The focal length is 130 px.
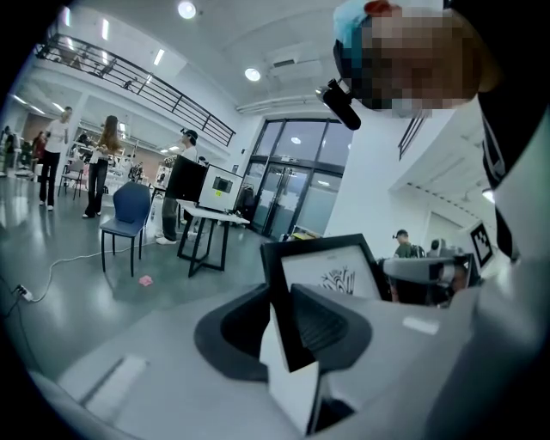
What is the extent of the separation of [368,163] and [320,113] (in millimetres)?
2339

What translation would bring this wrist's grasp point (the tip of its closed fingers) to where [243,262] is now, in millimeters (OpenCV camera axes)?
(-596, 679, 1979)

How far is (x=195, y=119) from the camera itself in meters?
3.496

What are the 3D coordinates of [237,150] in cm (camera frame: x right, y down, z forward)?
(-167.5, -282.3, 483.3)

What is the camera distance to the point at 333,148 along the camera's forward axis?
3.541 meters

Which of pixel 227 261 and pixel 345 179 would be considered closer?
pixel 227 261

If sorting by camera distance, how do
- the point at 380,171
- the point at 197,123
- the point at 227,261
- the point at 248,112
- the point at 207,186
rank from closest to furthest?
the point at 207,186
the point at 227,261
the point at 380,171
the point at 197,123
the point at 248,112

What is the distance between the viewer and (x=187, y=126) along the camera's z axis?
3.237 meters

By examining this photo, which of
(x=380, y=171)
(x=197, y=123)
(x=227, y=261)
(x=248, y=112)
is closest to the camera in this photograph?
(x=227, y=261)

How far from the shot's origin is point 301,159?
3.901 meters

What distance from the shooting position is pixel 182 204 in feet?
3.948

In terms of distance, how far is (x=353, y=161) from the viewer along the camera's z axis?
2.974 metres

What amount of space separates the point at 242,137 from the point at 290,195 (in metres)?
3.332

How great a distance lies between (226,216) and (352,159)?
11.123ft

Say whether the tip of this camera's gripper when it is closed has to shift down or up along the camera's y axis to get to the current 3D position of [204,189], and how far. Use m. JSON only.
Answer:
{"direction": "up", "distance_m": 0.367}

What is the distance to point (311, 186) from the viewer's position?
3764mm

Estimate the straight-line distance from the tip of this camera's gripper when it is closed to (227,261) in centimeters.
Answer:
206.5

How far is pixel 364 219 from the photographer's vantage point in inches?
108.82

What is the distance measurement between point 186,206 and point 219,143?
15.135 ft

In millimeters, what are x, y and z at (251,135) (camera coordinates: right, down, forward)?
(-1085, -3380, 4614)

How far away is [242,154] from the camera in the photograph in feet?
15.378

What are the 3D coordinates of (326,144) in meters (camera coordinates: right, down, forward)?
(1.538, -2.369, 3.638)

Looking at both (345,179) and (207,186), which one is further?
(345,179)

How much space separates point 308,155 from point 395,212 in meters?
2.997

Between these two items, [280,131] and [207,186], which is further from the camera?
[280,131]

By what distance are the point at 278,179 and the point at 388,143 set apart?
11.344 ft

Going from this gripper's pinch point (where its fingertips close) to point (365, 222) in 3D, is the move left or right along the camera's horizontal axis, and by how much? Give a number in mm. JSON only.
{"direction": "right", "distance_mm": 2070}
